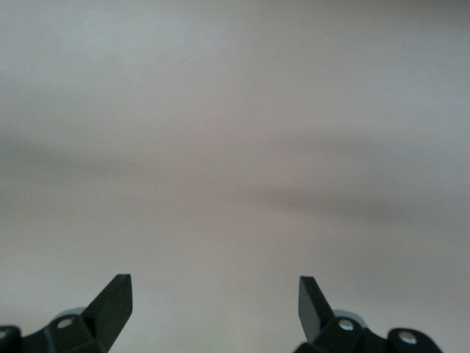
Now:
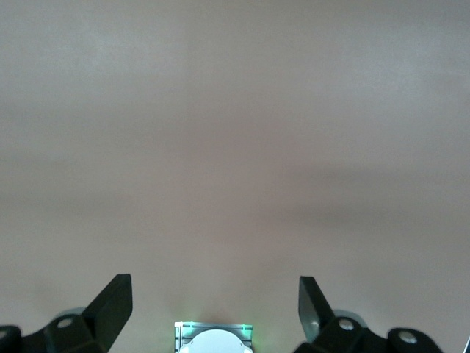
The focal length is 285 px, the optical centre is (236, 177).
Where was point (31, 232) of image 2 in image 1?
[52, 278]
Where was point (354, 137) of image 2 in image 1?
[433, 221]
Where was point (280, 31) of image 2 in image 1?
[367, 93]
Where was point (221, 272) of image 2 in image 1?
[254, 341]
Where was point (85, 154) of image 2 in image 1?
[117, 206]
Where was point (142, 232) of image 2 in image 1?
[172, 292]
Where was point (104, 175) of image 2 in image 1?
[136, 230]
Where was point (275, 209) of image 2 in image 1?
[325, 286]
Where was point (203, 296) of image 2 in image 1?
out of view
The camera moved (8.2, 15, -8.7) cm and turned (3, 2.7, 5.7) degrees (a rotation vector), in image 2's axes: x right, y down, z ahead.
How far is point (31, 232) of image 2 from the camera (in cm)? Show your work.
Match in image 1: (52, 278)
Lens distortion: small
With the camera's turn undone = (52, 278) rotated by (-3, -2.7, -5.7) degrees = (40, 318)
Disparity in y = 318 − 232 = 86 px
Pixels from centre = 318 − 177 = 141 px
Depth = (focal length × move down − pixels from centre × move ahead) ÷ disparity = (285 × 15 − 141 × (-8.7)) ÷ 86 = (4275 − (-1226.7)) ÷ 86 = 5501.7 ÷ 86 = 64.0 cm
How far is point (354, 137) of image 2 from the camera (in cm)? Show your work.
Match in image 1: (433, 221)
Lens distortion: small
With the camera's turn undone = (433, 221) rotated by (-3, -2.7, -5.7) degrees = (419, 216)
Disparity in y = 216 − 137 = 79 px
Pixels from centre = 216 − 177 = 39 px
Depth = (focal length × move down − pixels from centre × move ahead) ÷ disparity = (285 × 15 − 39 × (-8.7)) ÷ 79 = (4275 − (-339.3)) ÷ 79 = 4614.3 ÷ 79 = 58.4 cm
